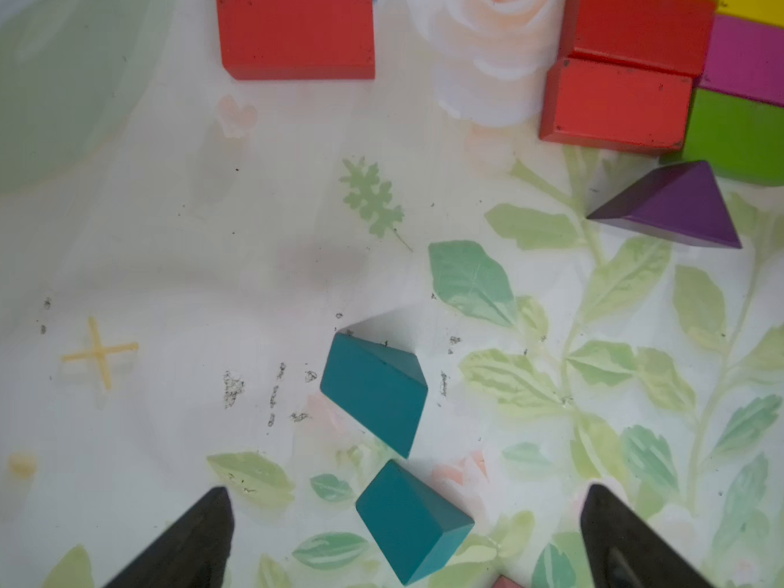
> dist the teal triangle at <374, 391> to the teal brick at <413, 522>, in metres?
Approximately 0.07 metres
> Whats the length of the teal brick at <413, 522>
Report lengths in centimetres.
Approximately 5 centimetres
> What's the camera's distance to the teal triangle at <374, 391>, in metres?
Approximately 0.17 metres
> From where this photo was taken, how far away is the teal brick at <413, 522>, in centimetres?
Approximately 18 centimetres
